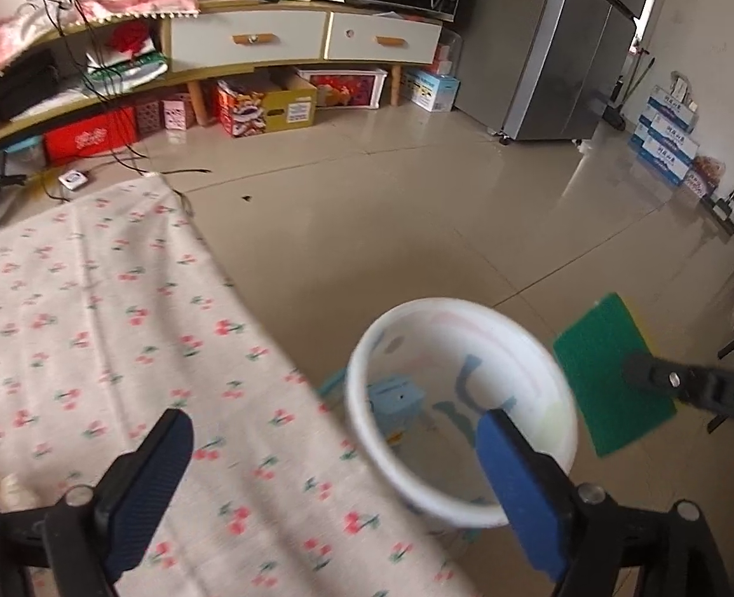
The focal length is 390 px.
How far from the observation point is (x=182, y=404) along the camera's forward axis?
20.6 centimetres

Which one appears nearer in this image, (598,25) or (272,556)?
(272,556)

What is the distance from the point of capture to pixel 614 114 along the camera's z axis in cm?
251.8

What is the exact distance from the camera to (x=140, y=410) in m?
0.196

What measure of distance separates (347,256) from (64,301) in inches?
23.65

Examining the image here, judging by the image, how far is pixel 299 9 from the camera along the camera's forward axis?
90.0cm

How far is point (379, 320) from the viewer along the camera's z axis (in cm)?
29.4

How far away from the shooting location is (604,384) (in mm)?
193

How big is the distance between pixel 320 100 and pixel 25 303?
123.9 centimetres

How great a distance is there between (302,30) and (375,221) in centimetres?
66.0

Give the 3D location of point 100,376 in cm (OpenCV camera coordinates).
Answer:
(-16.6, 4.9, 20.1)

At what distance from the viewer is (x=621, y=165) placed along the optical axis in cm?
180.3

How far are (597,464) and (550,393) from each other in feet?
1.504

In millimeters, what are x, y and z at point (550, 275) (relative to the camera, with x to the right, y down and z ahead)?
(462, -60, 910)

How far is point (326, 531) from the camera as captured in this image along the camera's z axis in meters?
0.182

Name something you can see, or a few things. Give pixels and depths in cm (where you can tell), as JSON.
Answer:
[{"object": "light blue milk carton", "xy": [394, 404]}, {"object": "white trash bin", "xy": [461, 419], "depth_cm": 40.8}, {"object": "long cabinet", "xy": [255, 44], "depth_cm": 91.5}, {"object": "grey fridge", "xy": [579, 25], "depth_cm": 105.1}, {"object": "cherry-print tablecloth", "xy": [64, 356], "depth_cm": 20.2}]

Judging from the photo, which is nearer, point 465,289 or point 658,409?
point 658,409
